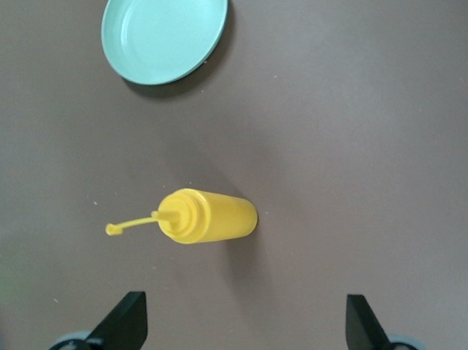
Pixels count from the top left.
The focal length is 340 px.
Horizontally, the yellow squeeze bottle is offset from the gripper to the left.
In the wrist camera image, the vertical offset of the yellow squeeze bottle from the gripper's pointing line is 12 millimetres up.
